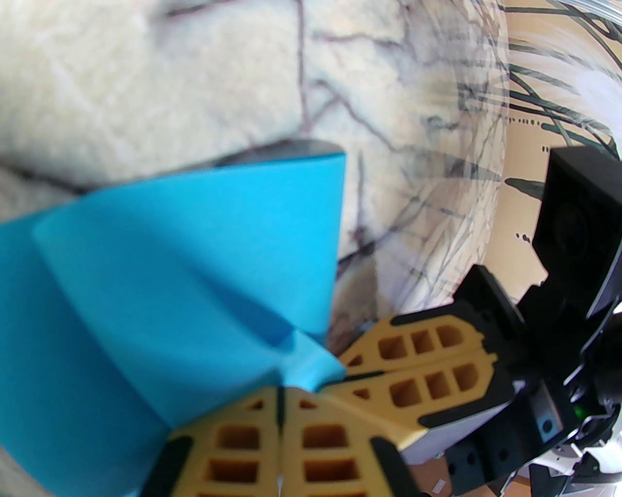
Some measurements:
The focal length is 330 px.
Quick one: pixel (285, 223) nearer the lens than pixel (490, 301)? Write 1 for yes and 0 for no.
1

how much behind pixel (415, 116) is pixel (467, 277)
3.0 cm

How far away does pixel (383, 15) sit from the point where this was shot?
7.8 cm

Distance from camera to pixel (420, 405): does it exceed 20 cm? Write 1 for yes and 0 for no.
0

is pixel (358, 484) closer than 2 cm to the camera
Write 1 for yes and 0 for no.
0

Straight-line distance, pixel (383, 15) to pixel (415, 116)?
4.4 cm

